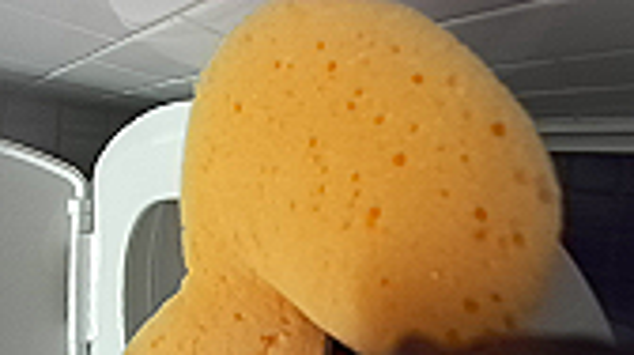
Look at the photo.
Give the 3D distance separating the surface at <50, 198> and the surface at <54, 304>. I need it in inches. 4.9 in.
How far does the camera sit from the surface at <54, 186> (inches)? 15.0 in.
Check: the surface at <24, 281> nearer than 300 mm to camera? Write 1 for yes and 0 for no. 0
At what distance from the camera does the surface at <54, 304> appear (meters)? 0.387 m.
